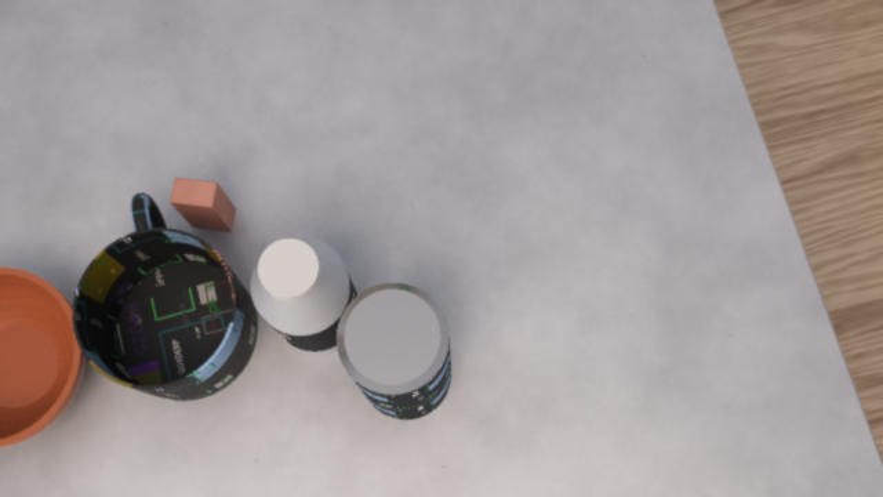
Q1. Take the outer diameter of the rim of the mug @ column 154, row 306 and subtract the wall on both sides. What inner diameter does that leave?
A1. 84 millimetres.

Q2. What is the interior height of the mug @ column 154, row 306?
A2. 63 millimetres.

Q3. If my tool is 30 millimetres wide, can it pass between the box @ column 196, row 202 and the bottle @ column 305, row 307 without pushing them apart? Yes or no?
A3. Yes.

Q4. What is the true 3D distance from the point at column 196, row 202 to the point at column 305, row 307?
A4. 107 millimetres.

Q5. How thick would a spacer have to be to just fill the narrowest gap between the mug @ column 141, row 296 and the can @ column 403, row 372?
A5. 64 millimetres.

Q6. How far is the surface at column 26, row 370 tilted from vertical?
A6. 90 degrees.

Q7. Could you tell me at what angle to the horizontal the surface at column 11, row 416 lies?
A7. 38 degrees.

